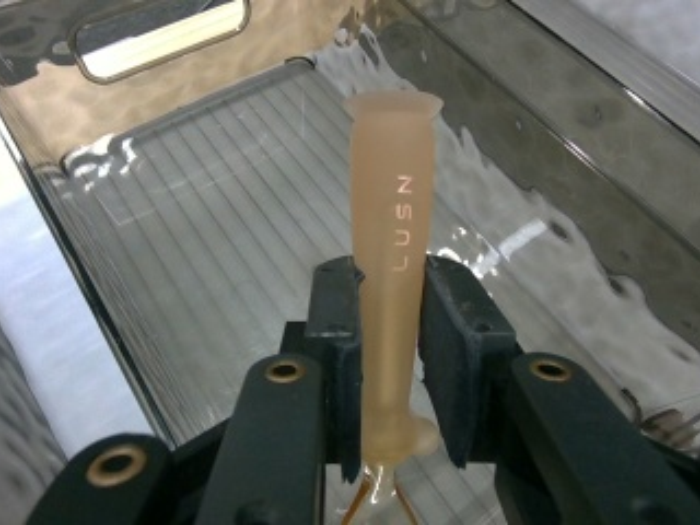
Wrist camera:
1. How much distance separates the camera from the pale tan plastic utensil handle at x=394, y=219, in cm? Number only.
8.4
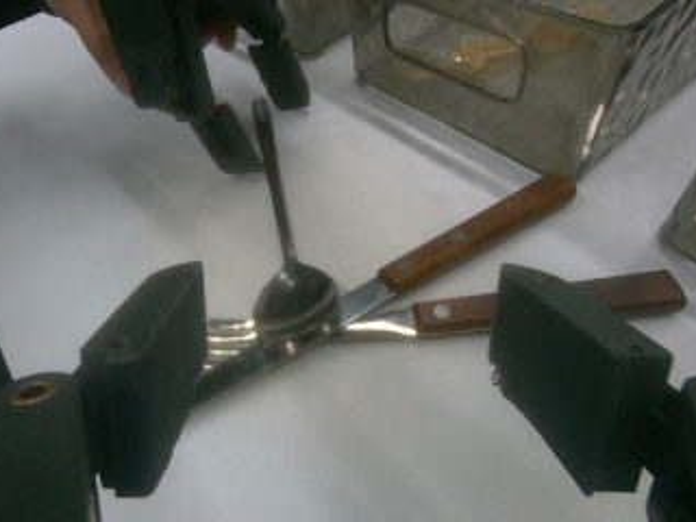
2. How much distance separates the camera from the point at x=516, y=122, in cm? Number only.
22.6
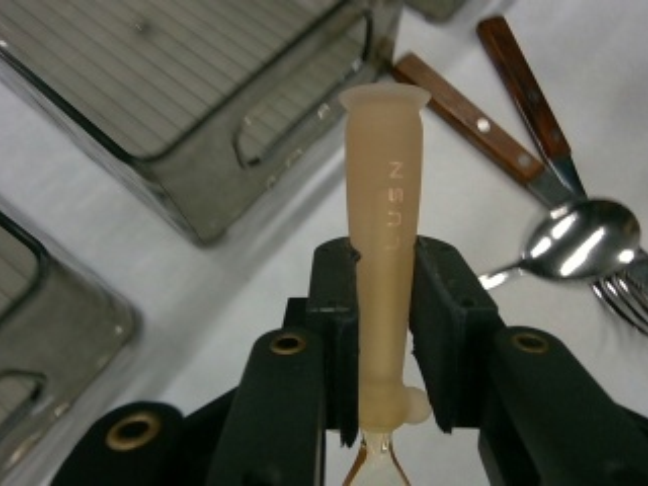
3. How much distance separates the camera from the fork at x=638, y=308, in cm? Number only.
19.0
